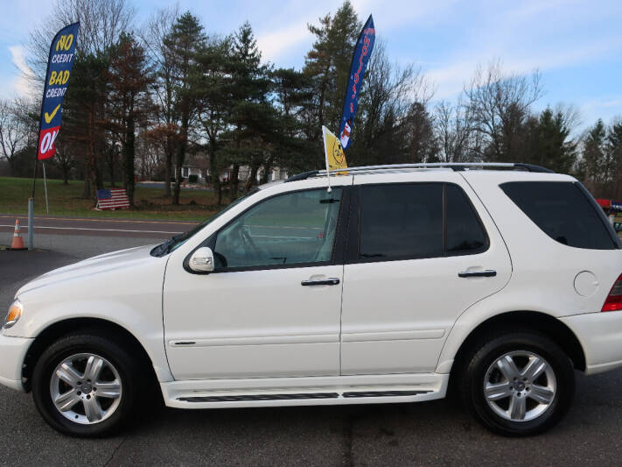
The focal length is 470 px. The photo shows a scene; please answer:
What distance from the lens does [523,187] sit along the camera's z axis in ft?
11.3

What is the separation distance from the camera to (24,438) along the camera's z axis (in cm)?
322

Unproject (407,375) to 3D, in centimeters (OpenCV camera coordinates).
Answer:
(66, 97, 322)

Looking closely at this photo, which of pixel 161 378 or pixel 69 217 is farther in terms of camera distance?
pixel 69 217

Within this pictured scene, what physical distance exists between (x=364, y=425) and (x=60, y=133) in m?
31.8

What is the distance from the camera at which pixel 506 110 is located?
44685mm

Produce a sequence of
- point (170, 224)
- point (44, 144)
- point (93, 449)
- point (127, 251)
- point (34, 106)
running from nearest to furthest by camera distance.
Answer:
1. point (93, 449)
2. point (127, 251)
3. point (44, 144)
4. point (170, 224)
5. point (34, 106)

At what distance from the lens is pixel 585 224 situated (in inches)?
134

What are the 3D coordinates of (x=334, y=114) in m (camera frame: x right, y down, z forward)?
(1.85, -9.36, 36.95)

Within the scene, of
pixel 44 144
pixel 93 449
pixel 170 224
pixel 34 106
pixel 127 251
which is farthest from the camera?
pixel 34 106

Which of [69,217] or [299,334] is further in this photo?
[69,217]

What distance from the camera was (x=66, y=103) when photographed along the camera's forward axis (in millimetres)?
28885

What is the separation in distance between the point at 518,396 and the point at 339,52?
3759cm

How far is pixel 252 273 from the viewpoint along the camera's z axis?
124 inches

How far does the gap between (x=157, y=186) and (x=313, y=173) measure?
6215 centimetres

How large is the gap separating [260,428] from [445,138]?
5122 centimetres

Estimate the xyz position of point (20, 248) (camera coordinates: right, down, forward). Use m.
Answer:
(-7.03, 0.36, 11.33)

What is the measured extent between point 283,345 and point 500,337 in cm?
149

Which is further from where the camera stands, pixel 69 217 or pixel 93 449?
pixel 69 217

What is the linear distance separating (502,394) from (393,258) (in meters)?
1.20

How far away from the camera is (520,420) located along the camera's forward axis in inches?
128

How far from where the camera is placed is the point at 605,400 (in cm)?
386

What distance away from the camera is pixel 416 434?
10.8ft
